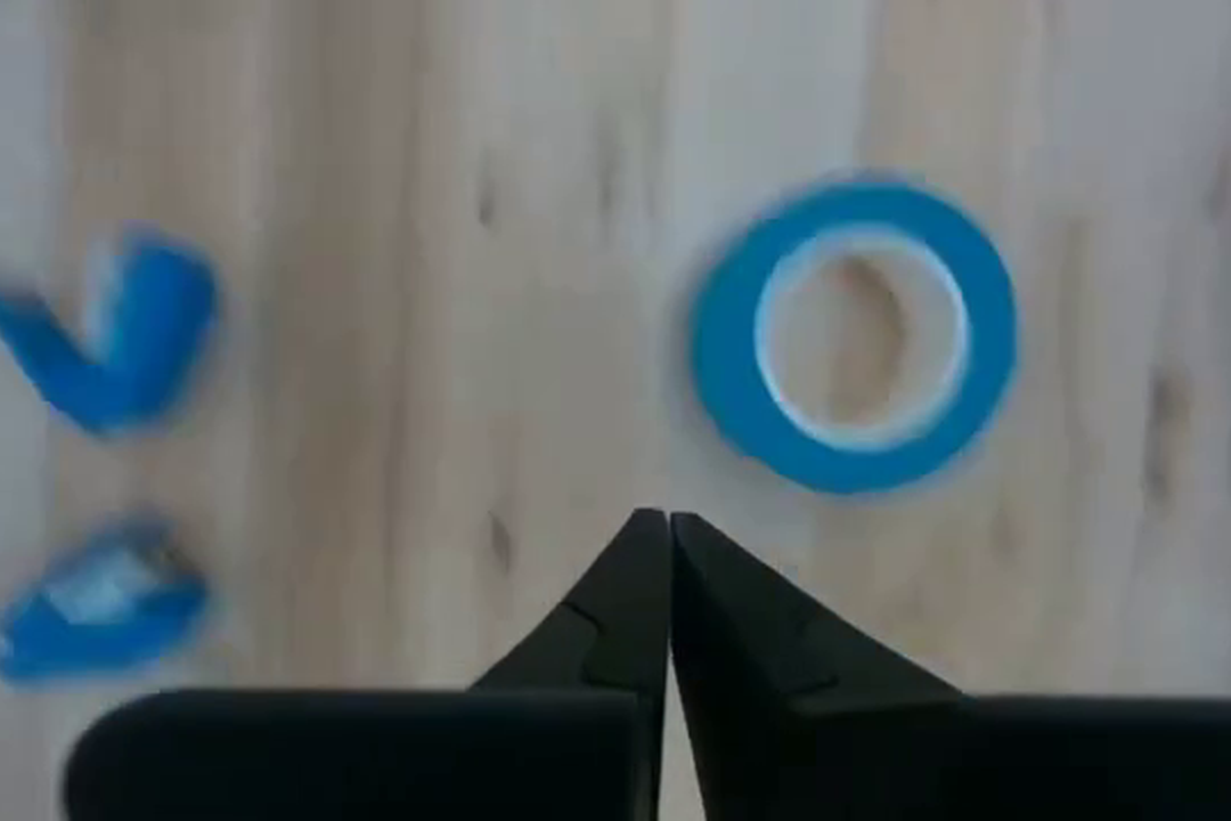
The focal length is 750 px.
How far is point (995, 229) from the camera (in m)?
0.17
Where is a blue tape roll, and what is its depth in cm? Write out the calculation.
Pixel: (874, 206)
Endpoints: (743, 451), (972, 222)
Span in the image = sqrt((972 - 743)^2 + (451 - 222)^2) = 324 px
Actual span: about 7.4 cm
Depth = focal length * actual span / span in the image = 750 * 7.4 / 324 = 17.1 cm
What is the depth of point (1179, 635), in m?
0.18
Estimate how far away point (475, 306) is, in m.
0.17
